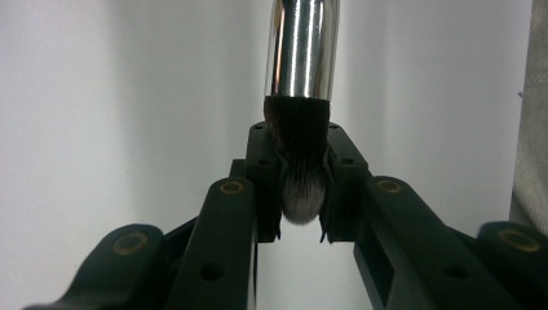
Camera distance of the bristle tuft at 301,194, in millimeters?
Answer: Around 86 millimeters.
I need to know: is the surface at 256,107 nearer the camera than the makeup brush at 300,116 is?
Answer: No.
Which is closest to the camera between the surface at 522,251 and the chrome ferrule at 301,49?
Answer: The surface at 522,251.
camera to the surface at 464,239 distance pls
Measure in millimeters.
Answer: Around 65 millimeters.
